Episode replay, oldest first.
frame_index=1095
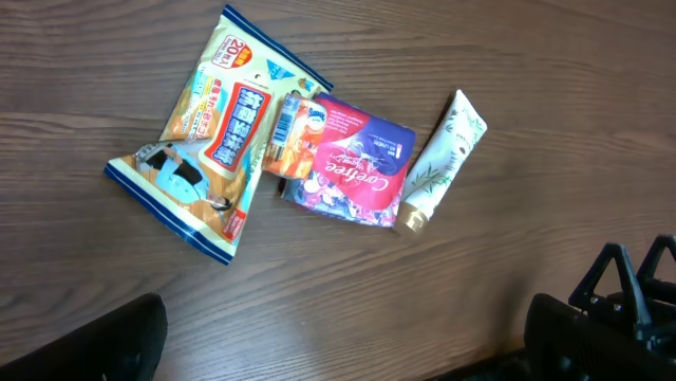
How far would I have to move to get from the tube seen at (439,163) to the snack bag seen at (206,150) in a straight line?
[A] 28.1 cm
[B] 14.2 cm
[A]

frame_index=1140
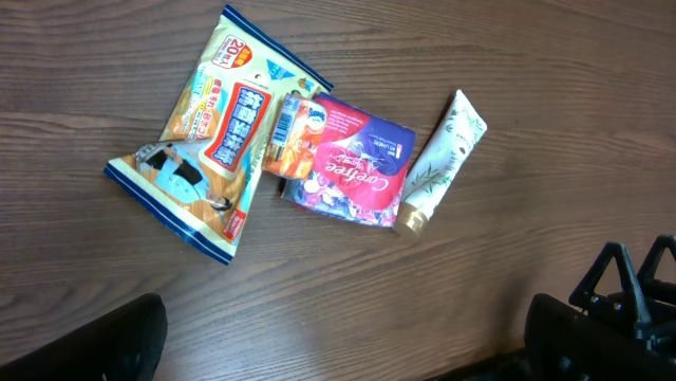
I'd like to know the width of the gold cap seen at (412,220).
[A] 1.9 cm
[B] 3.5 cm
[B]

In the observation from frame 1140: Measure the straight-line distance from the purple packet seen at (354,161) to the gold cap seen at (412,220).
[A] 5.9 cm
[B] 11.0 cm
[B]

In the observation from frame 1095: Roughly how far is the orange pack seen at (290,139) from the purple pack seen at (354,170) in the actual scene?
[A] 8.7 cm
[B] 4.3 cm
[A]

